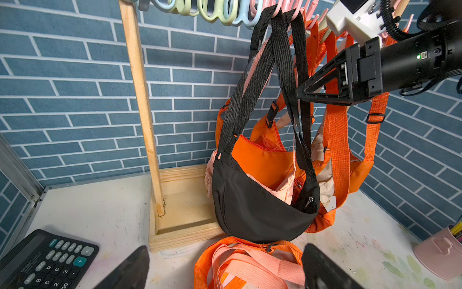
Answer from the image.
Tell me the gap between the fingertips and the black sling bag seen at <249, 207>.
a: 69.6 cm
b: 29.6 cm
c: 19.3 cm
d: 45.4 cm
b
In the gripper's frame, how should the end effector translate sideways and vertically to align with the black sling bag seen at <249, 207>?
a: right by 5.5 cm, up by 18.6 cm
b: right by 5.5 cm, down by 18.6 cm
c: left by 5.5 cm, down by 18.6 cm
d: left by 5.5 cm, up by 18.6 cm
b
